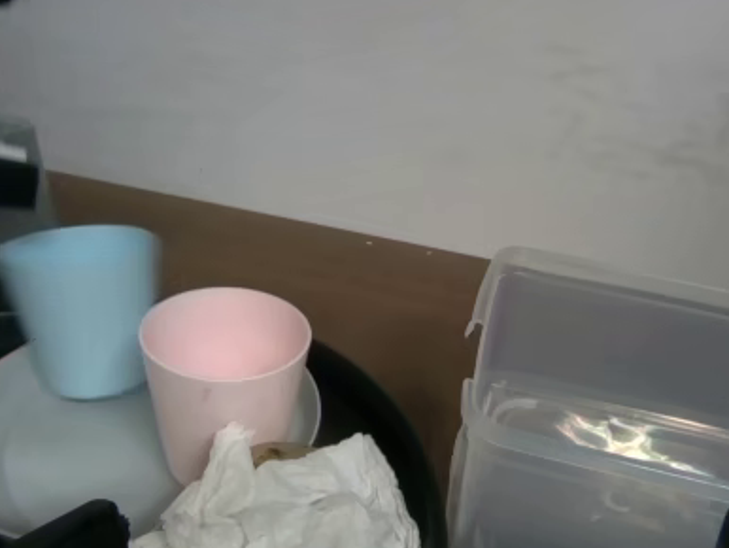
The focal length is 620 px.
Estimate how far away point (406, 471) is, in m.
0.33
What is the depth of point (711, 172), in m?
0.55
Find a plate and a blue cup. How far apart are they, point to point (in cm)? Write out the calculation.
Plate: pixel (38, 452), depth: about 31.6 cm
Blue cup: pixel (76, 271), depth: about 33.2 cm
Offset in the image plane: about 9.6 cm
Depth offset = 33.2 - 31.6 = 1.6 cm
Straight-line distance = sqrt(offset in the image plane^2 + depth offset^2) = sqrt(9.6^2 + 1.6^2) = 9.7 cm
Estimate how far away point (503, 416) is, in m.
0.39
